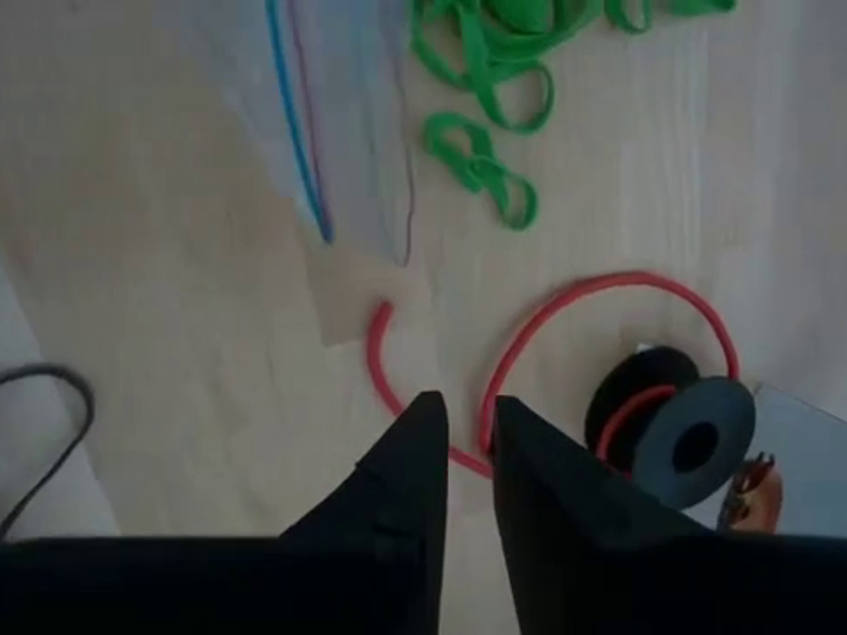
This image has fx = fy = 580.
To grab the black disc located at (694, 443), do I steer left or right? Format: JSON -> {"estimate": "right"}
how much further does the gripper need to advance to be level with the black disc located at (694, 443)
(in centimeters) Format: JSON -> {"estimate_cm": 12.0}
